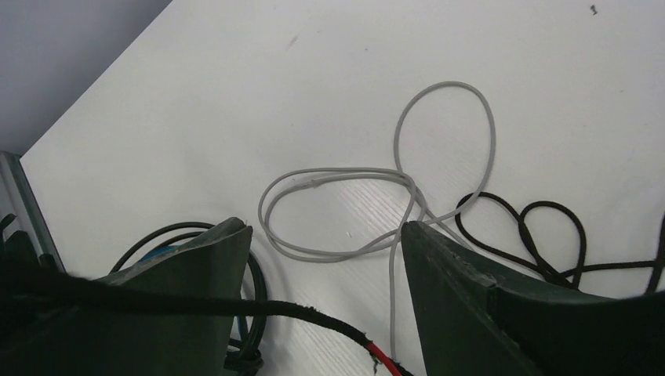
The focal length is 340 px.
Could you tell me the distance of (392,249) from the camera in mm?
318

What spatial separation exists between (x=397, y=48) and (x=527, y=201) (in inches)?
8.55

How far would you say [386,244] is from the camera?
0.322 metres

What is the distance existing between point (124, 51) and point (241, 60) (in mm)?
248

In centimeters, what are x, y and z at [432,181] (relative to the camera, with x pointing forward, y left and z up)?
(32.6, -9.9, 0.5)

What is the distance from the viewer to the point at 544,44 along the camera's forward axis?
1.092 feet

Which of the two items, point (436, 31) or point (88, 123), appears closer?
point (436, 31)

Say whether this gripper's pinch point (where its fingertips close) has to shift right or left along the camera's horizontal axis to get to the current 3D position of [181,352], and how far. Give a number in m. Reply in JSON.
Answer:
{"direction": "left", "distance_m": 0.035}

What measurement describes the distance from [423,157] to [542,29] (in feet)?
0.583

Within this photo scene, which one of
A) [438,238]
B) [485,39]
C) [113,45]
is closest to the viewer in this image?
[438,238]

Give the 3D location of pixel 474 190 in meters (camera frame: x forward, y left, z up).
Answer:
(0.311, -0.134, -0.004)

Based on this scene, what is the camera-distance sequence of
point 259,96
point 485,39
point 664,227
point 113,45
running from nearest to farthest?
point 664,227 < point 485,39 < point 259,96 < point 113,45

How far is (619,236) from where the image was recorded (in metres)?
0.264

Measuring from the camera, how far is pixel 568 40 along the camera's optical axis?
32.6 cm

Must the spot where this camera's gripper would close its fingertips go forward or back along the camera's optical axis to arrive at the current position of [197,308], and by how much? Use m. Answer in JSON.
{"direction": "back", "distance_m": 0.055}

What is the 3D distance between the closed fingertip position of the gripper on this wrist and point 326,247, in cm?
19.5

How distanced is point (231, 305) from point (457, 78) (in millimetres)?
322

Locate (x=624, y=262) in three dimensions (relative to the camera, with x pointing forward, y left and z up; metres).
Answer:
(0.256, -0.226, -0.059)

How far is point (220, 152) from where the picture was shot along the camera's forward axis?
1.386 ft

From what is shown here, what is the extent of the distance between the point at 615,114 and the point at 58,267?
2.162 feet

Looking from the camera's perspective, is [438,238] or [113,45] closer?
[438,238]

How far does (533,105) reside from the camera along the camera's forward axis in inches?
12.49

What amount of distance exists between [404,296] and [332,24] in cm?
33.7

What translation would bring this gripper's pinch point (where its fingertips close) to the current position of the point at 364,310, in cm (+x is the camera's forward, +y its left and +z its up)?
(16.0, -3.4, -9.5)

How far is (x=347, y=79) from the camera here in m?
0.395

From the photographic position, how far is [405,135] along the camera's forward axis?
1.148ft
